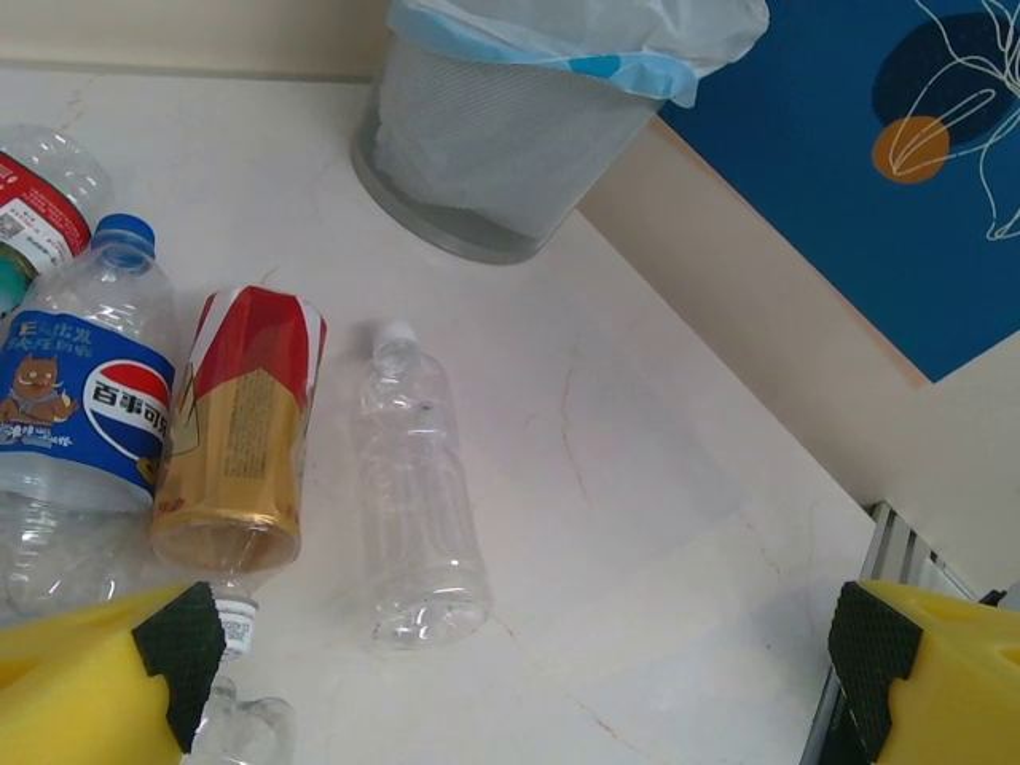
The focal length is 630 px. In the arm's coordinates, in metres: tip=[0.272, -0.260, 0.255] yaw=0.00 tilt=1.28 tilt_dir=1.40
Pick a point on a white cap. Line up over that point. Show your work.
White cap: at (235, 612)
Spot straight below the gripper: below the image
Offset right in the image ≈ -0.026 m
Offset up in the image ≈ 0.072 m
Image right, in the arm's axes = (cos(yaw), sin(yaw)) = (cos(0.00), sin(0.00)) = (1.000, 0.000)
Image up, in the arm's axes = (-sin(yaw), cos(yaw)) = (0.000, 1.000)
Move = offset right × image right + offset up × image up = -0.026 × (1.000, 0.000) + 0.072 × (0.000, 1.000) = (-0.026, 0.072) m
Target = tip + move = (0.272, -0.260) + (-0.026, 0.072) = (0.246, -0.188) m
Distance to move = √((-0.026)² + 0.072²) = 0.077 m
Lined up before the move (within 0.02 m)? 0.077 ≥ 0.02, so no
